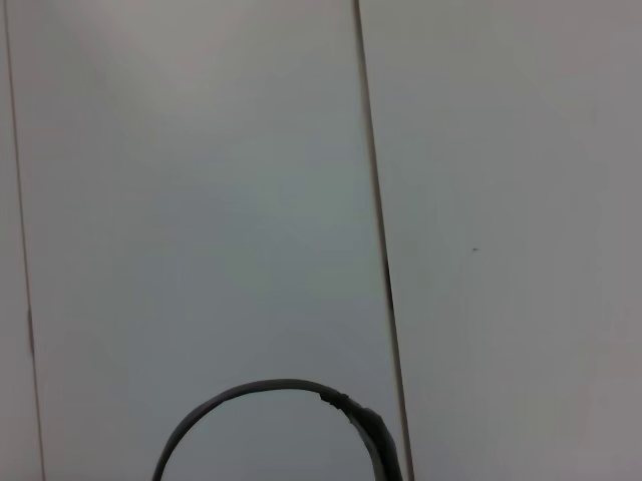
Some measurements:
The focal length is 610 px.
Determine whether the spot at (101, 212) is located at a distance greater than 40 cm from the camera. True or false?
True.

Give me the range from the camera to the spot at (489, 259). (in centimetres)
49.7 cm.

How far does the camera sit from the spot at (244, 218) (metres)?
0.575 m.

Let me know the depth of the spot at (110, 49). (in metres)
0.628 m.

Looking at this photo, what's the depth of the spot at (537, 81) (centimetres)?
48.9 cm.

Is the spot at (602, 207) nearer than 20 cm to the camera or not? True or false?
False.

